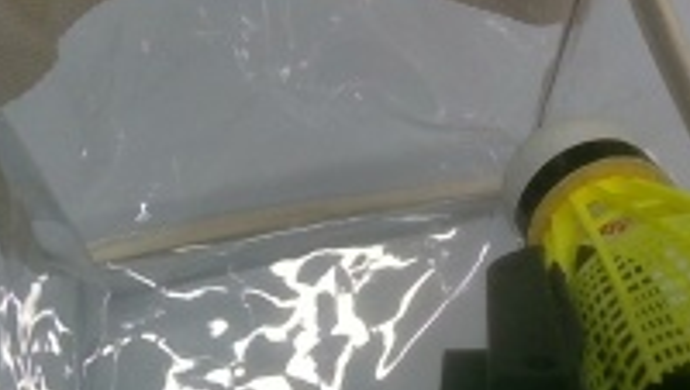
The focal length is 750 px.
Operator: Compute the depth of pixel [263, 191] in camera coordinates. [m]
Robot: Roughly 0.350 m.
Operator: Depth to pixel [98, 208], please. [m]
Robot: Roughly 0.329 m.
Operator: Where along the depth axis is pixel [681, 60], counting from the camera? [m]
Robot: Roughly 0.149 m.
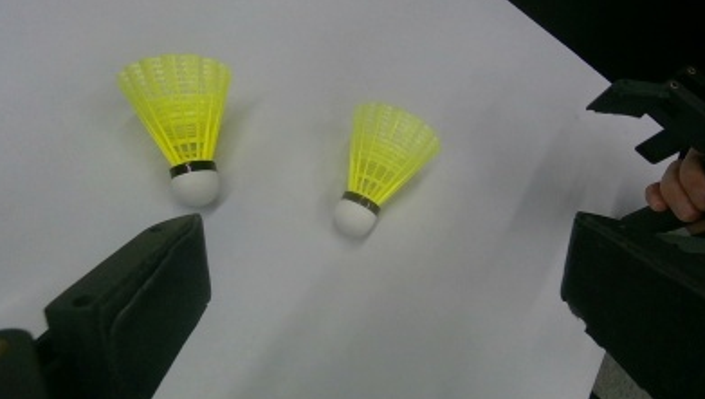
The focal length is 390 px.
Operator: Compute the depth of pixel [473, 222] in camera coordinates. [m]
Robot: Roughly 0.298 m.
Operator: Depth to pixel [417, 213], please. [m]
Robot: Roughly 0.286 m.
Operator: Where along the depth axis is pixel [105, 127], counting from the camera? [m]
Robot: Roughly 0.243 m.
